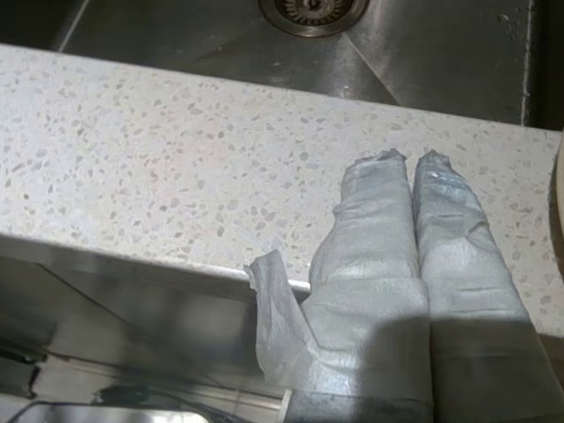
Is point (142, 29) nearer to the camera than point (266, 174), or the other way round?

point (266, 174)

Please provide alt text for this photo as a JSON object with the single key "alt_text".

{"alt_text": "Two gripper fingers wrapped in silver-grey tape above a pale speckled counter, with a metal sink behind it."}

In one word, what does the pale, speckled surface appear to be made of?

Stone

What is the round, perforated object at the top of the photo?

It is a sink drain.

For this image, determine the depth of the speckled counter seen at (99, 143). Measure in centimeters. Roughly is fine.

roughly 26 cm

Given point (111, 101) and point (241, 45), return the one farther from the camera.

point (241, 45)

Find the depth of point (37, 107). Measure in centimeters. Roughly is fine.

roughly 27 cm

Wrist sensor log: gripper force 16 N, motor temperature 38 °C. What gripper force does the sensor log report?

16 N

